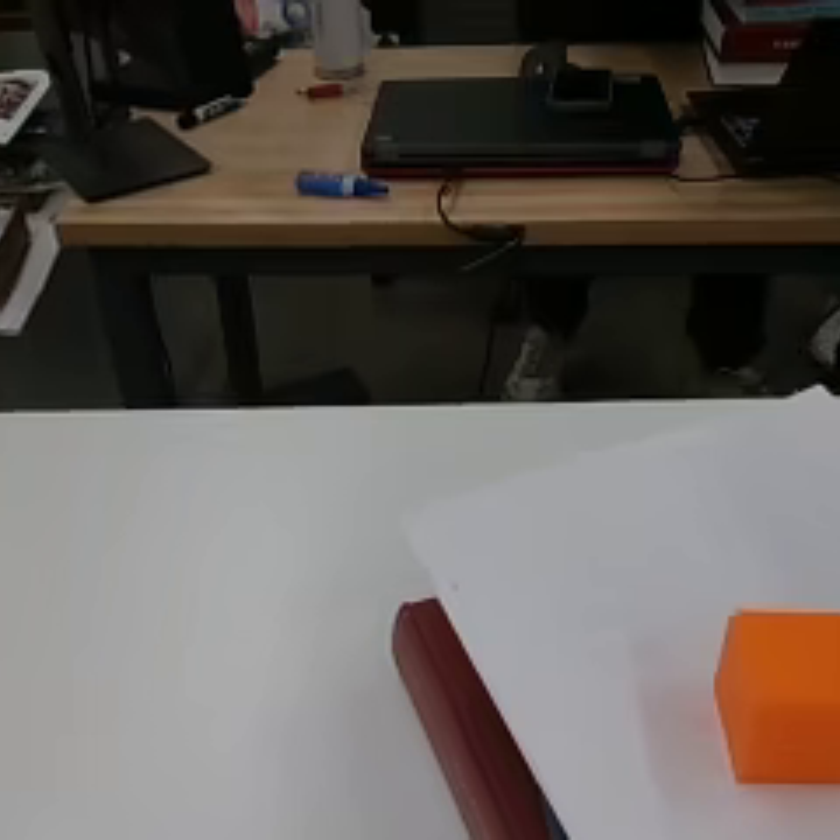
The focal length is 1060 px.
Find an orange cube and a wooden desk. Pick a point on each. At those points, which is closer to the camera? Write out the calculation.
Orange cube: pixel (799, 694), depth: about 33.8 cm
Wooden desk: pixel (491, 187), depth: about 124.3 cm
Depths: 33.8 < 124.3
Closer to the camera: orange cube
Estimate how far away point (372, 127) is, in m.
1.334
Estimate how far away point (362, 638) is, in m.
0.546
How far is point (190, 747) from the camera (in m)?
0.503
